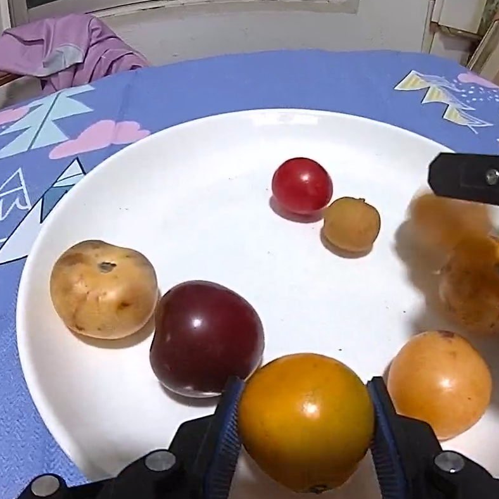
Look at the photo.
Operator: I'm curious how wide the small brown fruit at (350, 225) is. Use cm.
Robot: Around 2.8 centimeters.
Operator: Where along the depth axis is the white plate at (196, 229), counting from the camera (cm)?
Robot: Around 20.0 centimeters.
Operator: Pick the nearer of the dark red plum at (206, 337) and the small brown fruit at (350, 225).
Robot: The dark red plum.
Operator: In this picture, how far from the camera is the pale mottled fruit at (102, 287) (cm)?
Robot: Around 12.9 centimeters.
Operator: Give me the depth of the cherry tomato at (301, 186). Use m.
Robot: Around 0.194 meters.
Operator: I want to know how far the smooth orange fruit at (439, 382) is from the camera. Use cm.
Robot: Around 12.0 centimeters.
